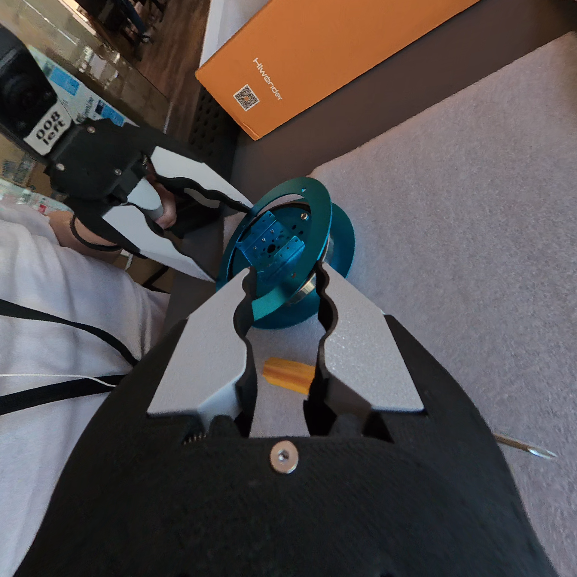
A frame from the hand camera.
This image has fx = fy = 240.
**Question:** Which of point (551, 238) or the flat orange cardboard box seen at (328, 53) is the shorter distance from the camera?
**Answer:** point (551, 238)

**Question:** Let me know the depth of point (53, 236).
**Answer:** 32.3 centimetres

**Question:** What's the camera's distance to point (399, 259)?
**Answer:** 15.8 centimetres

